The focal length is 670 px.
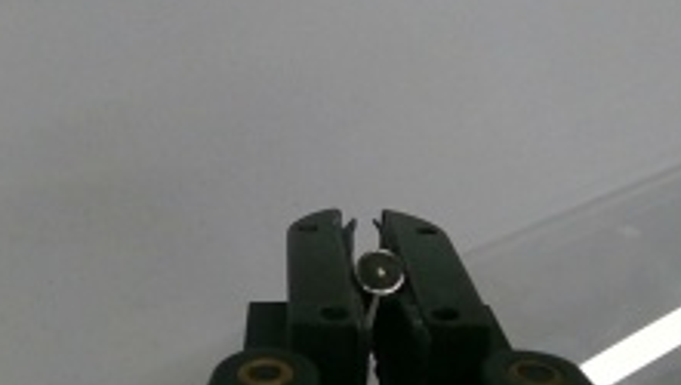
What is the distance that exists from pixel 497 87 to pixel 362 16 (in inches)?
1.51

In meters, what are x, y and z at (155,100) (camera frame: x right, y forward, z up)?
(-0.043, 0.155, 0.022)

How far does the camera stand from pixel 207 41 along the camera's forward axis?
163 millimetres

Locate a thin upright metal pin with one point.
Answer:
[383, 272]

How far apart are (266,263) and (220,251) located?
1.1 cm

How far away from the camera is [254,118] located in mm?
158

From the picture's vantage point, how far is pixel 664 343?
0.516 feet

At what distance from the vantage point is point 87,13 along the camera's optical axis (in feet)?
0.52

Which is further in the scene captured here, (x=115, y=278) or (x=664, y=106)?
(x=664, y=106)

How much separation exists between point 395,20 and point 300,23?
0.02 m

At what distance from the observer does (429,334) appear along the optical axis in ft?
0.26

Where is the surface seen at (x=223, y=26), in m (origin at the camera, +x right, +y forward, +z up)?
(-0.029, 0.165, 0.041)

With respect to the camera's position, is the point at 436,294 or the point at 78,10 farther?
the point at 78,10

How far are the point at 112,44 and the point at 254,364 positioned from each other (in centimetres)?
11.0

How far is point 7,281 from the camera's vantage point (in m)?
0.14

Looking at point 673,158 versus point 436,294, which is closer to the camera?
point 436,294

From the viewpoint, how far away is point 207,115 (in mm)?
156

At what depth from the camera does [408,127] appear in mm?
164
